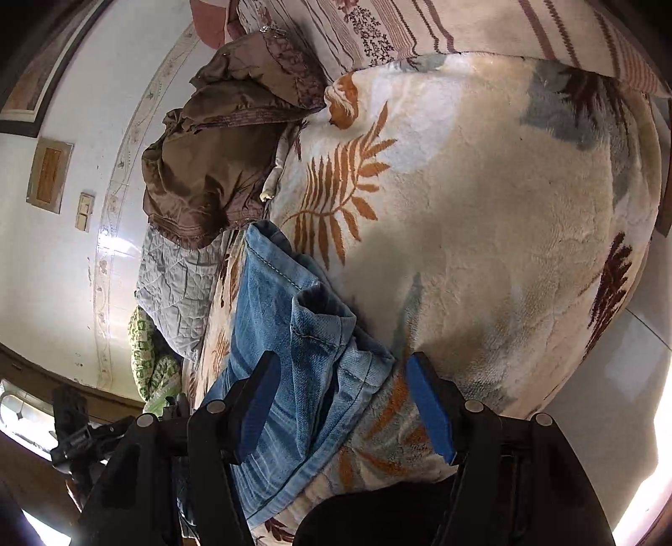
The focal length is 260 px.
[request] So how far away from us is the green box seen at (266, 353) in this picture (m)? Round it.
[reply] green box not found
[request] What's the z-distance of the blanket seen at (483, 252) from the camera (m)? Round it.
[reply] 0.10
